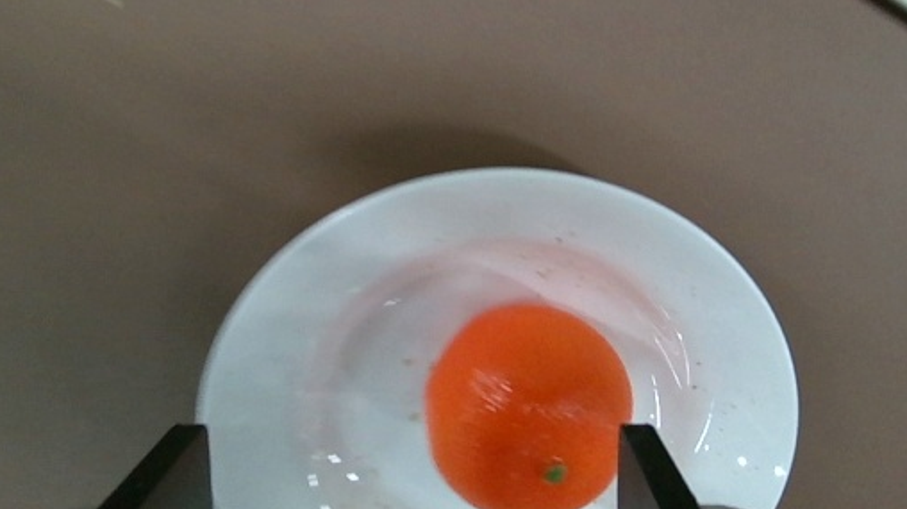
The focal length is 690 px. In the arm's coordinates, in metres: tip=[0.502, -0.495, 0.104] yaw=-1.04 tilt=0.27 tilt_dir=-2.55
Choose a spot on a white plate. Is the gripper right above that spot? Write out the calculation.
White plate: pixel (336, 504)
Spot straight below the gripper: (426, 248)
Gap right in the image ~ -0.042 m
Gap up in the image ~ -0.115 m
Image right, in the arm's axes = (cos(yaw), sin(yaw)) = (cos(-1.04), sin(-1.04)) = (0.506, -0.862)
Image up, in the arm's axes = (-sin(yaw), cos(yaw)) = (0.862, 0.506)
Move = gap right * image right + gap up * image up = -0.042 * (0.506, -0.862) + (-0.115) * (0.862, 0.506) = (-0.120, -0.022) m
New position = tip + move = (0.502, -0.495) + (-0.120, -0.022) = (0.382, -0.517) m
Length of the move = sqrt((-0.120)**2 + (-0.022)**2) = 0.122 m
Lined up (within 0.02 m)? 0.122 >= 0.02, so no
